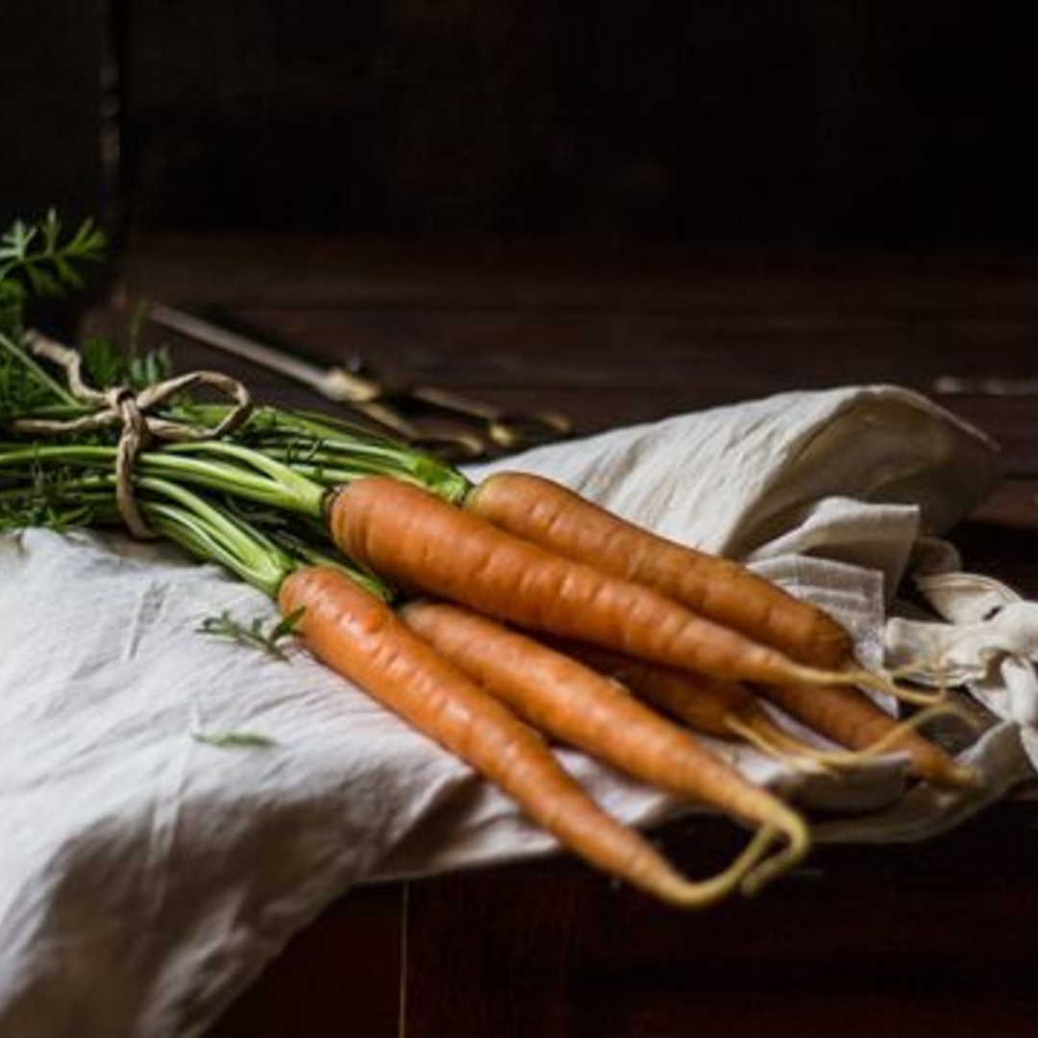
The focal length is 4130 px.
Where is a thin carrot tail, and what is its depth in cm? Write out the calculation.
Pixel: (721, 880)
Edge pixels: (666, 901), (775, 839)
Size in the image = sqrt((775 - 666)**2 + (901 - 839)**2) = 125 px
Real size ~ 3.1 cm
Distance from the camera = focal length * real size / size in the image = 4130 * 3.1 / 125 = 102.4 cm
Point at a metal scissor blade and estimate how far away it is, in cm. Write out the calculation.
Pixel: (259, 353)
Edge pixels: (147, 309), (367, 394)
Size in the image = sqrt((367 - 147)**2 + (394 - 309)**2) = 236 px
Real size ~ 8.6 cm
Distance from the camera = focal length * real size / size in the image = 4130 * 8.6 / 236 = 150.5 cm
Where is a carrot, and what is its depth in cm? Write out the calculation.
Pixel: (540, 583)
Edge pixels: (333, 508), (884, 687)
Size in the image = sqrt((884 - 333)**2 + (687 - 508)**2) = 579 px
Real size ~ 15.7 cm
Distance from the camera = focal length * real size / size in the image = 4130 * 15.7 / 579 = 112.0 cm
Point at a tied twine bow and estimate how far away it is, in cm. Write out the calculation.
Pixel: (133, 418)
Edge pixels: (16, 420), (233, 431)
Size in the image = sqrt((233 - 16)**2 + (431 - 420)**2) = 217 px
Real size ~ 6.3 cm
Distance from the camera = focal length * real size / size in the image = 4130 * 6.3 / 217 = 119.9 cm
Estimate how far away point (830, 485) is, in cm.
121.5
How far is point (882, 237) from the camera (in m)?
1.821
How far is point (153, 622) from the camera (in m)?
1.149
